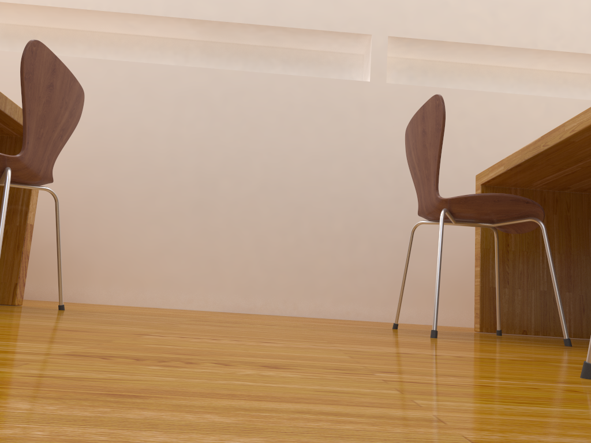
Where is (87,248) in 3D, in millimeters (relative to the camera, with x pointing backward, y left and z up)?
(-2420, 984, -127)

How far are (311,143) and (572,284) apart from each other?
1.31 meters

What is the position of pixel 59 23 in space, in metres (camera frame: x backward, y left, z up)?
(-2.76, 1.28, 1.07)

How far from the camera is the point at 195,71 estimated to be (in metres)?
2.58

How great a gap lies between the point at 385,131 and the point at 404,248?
60 cm

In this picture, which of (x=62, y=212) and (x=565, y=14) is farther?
(x=565, y=14)

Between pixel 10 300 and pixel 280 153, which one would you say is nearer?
pixel 10 300

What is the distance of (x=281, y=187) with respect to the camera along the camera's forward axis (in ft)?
8.25

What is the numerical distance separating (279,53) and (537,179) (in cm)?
161

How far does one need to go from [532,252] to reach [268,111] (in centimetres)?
138

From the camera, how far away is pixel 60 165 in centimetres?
247

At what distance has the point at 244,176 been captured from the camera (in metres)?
2.51

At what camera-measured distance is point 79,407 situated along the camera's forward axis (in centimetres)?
30

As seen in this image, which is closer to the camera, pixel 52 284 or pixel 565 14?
pixel 52 284

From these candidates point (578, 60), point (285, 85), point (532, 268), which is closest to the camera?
point (532, 268)

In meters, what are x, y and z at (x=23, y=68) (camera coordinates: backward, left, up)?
(-1.26, 0.67, 0.38)

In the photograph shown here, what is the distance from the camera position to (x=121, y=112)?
2.53m

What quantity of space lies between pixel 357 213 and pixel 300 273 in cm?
41

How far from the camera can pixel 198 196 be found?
8.16 ft

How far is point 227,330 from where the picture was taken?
1.11 m

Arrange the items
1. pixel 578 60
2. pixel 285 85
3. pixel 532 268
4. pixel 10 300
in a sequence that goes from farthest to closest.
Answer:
1. pixel 578 60
2. pixel 285 85
3. pixel 532 268
4. pixel 10 300

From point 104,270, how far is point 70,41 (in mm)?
1319

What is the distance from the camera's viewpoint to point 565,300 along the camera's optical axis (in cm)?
192
